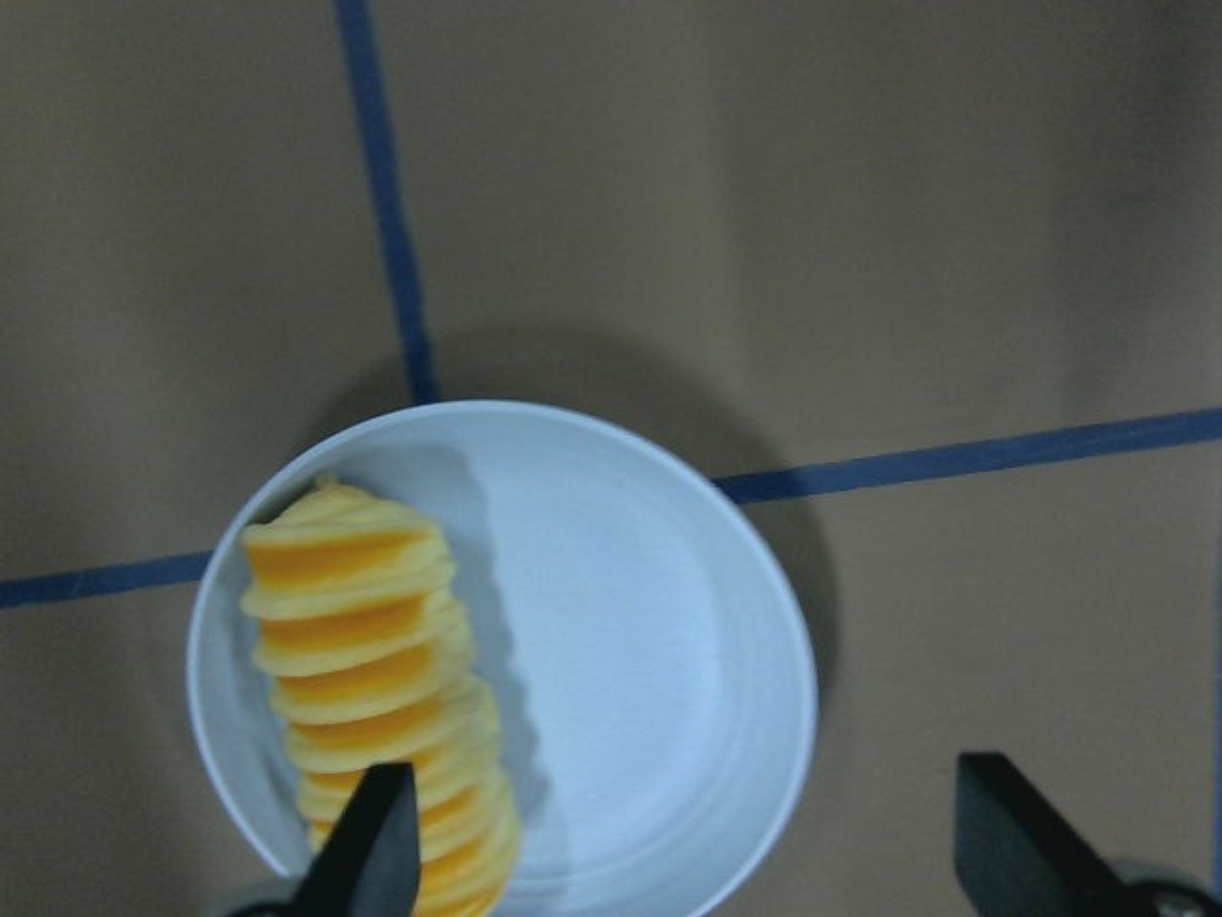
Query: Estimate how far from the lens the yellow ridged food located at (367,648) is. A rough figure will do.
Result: 26 centimeters.
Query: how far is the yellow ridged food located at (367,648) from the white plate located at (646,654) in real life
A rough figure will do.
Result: 9 centimeters.
